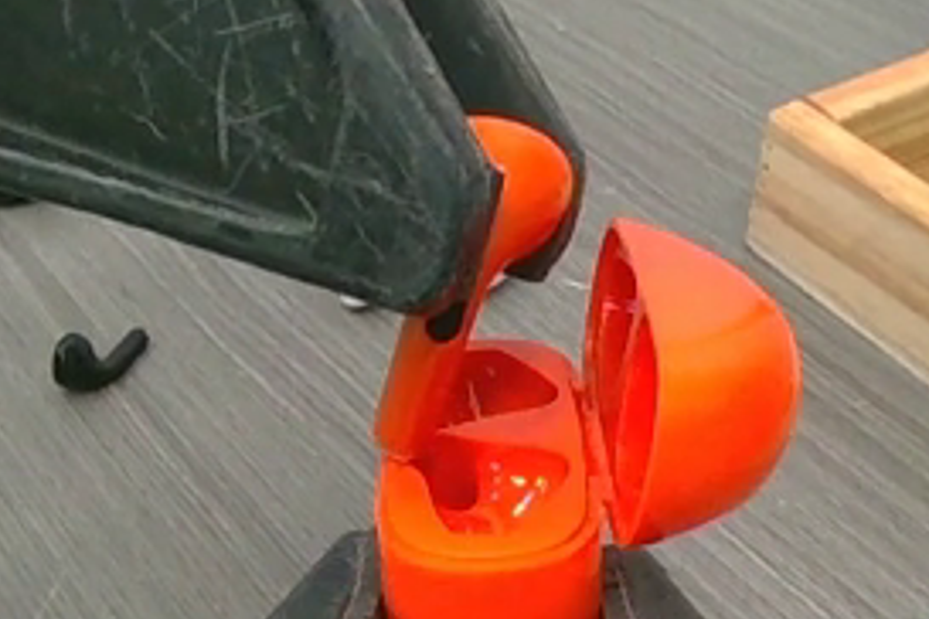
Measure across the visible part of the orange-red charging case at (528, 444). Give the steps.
Actual size ≈ 3.3 cm
Edges: (384, 396), (726, 512)
Apparent size = √((726 - 384)² + (512 - 396)²) = 361 px
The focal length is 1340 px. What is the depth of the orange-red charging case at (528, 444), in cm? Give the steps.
Distance from the camera = focal length × actual size / apparent size = 1340 × 3.3 / 361 = 12.2 cm
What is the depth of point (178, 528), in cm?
35.3
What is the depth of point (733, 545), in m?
0.354
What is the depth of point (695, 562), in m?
0.349
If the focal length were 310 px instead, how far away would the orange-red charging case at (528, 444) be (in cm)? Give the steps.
Distance from the camera = focal length × actual size / apparent size = 310 × 3.3 / 361 = 2.8 cm
